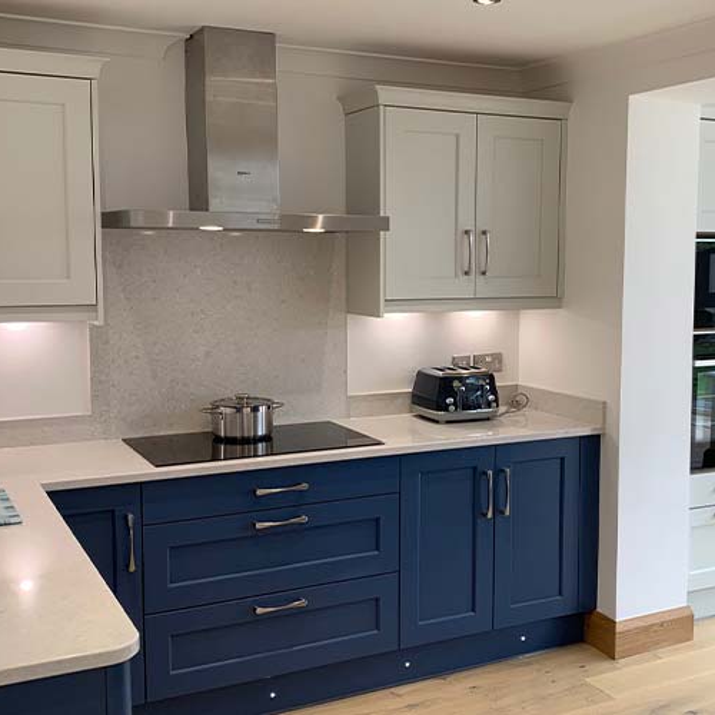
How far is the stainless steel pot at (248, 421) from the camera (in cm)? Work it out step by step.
Edges: (204, 407), (280, 407)
Actual size ≈ 27.0 cm
Apparent size = 280 - 204 = 76 px
Focal length ≈ 1000 px
Depth = focal length × actual size / apparent size = 1000 × 27.0 / 76 = 355.3 cm
